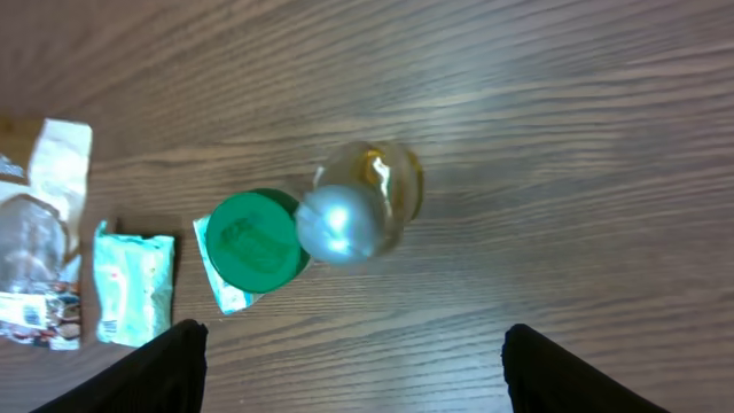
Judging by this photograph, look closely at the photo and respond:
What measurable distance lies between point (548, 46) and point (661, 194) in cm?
12.8

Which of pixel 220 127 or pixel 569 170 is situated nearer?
pixel 569 170

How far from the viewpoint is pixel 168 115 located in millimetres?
327

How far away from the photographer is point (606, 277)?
0.882 feet

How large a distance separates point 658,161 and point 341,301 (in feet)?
0.840

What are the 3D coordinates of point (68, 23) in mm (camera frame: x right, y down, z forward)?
(-270, -165, 336)

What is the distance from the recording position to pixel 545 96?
261 millimetres

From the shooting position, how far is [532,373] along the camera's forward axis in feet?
0.261

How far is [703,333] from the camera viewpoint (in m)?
0.260

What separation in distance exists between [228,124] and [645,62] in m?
0.312

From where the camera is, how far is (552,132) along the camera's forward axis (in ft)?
0.864

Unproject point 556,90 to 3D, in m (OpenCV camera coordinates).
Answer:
(0.135, -0.080, 0.259)

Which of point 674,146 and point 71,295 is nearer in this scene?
point 674,146

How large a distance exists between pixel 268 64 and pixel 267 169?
8.5 cm

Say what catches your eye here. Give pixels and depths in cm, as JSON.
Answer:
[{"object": "small bottle", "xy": [358, 212], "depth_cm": 13.5}]

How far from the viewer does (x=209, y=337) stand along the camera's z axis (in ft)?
1.150

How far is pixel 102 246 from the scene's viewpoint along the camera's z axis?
32.7 cm

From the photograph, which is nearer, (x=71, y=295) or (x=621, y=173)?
(x=621, y=173)
